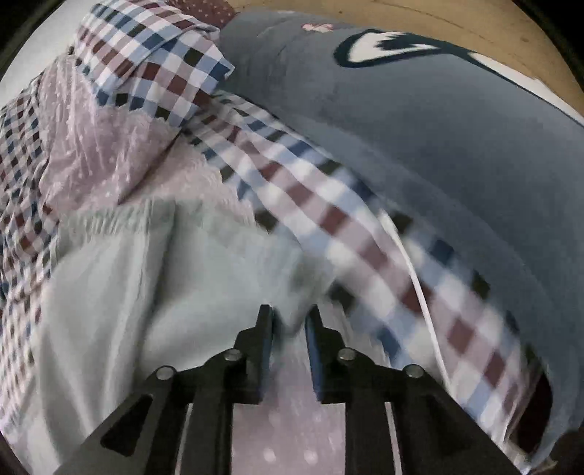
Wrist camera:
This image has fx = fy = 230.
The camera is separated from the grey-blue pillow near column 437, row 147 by 12.2 centimeters.
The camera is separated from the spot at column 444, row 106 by 10.7 centimeters.
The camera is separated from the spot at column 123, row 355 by 11.2 centimeters.
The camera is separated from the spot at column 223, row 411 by 5.2 centimeters.
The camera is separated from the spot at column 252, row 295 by 14.2 centimeters.
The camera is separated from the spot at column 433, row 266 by 14.2 centimeters.
